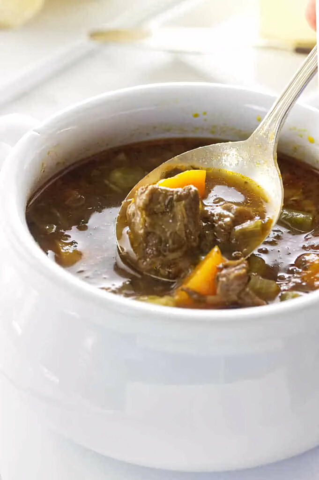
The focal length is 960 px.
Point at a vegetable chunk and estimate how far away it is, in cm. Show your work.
Location: (186, 180)
Opposite edges: (157, 182), (204, 180)
Size in pixels = sqrt((204 - 157)**2 + (182 - 180)**2) = 47 px
Physical size ~ 1.6 cm
Distance = focal length * physical size / size in pixels = 960 * 1.6 / 47 = 32.7 cm
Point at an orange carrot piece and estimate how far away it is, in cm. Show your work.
Location: (202, 277)
Opposite edges: (180, 303), (220, 253)
Size in pixels = sqrt((220 - 180)**2 + (303 - 253)**2) = 64 px
Physical size ~ 1.9 cm
Distance = focal length * physical size / size in pixels = 960 * 1.9 / 64 = 28.5 cm
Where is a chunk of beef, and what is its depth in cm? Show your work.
Location: (164, 228)
Opposite edges: (163, 276), (166, 188)
Size in pixels = sqrt((166 - 163)**2 + (276 - 188)**2) = 88 px
Physical size ~ 2.6 cm
Distance = focal length * physical size / size in pixels = 960 * 2.6 / 88 = 28.4 cm
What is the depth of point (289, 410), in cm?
25.0
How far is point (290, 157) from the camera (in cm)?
34.5
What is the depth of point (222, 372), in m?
0.243
